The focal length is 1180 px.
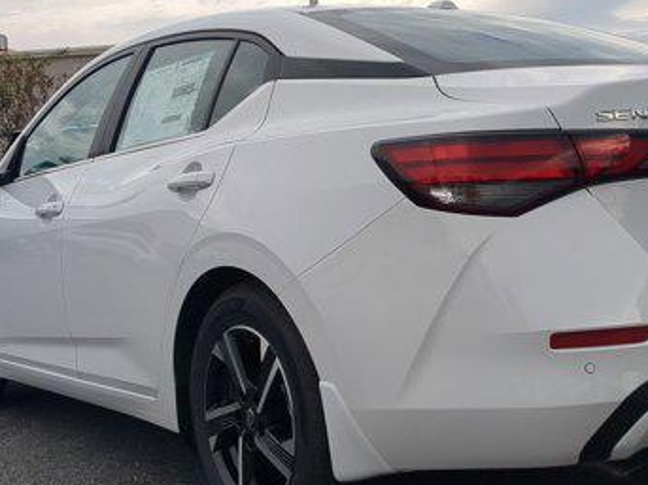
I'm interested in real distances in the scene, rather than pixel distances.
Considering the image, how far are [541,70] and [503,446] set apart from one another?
1022mm

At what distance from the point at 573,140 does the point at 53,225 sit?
239cm

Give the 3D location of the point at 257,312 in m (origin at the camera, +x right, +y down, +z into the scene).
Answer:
(-0.18, 0.19, 3.22)

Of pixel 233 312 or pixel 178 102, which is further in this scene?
pixel 178 102

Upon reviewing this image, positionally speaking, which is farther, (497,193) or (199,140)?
(199,140)

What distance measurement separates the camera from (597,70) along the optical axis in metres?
3.11

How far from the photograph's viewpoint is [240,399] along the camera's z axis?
3435 millimetres

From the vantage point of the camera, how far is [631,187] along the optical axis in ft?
8.95

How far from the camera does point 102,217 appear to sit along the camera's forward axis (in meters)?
4.08

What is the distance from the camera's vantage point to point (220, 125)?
11.9 feet

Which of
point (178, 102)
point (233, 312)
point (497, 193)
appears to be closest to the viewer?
point (497, 193)

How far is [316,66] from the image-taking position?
11.1 ft

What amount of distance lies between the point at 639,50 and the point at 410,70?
3.38 feet

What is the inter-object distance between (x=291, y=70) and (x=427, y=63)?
483 millimetres

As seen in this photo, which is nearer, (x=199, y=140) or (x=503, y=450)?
(x=503, y=450)

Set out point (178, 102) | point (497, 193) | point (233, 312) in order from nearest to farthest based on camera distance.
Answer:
point (497, 193)
point (233, 312)
point (178, 102)

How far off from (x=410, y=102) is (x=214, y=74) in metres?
1.03

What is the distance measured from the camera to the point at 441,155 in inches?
109

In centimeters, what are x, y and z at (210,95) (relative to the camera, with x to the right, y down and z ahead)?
(-36, -47, 380)

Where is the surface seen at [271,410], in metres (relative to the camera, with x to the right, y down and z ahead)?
(-0.15, 0.47, 3.33)

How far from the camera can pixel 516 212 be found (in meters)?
2.67

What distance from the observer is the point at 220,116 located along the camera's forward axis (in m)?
3.68

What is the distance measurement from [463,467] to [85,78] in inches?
102
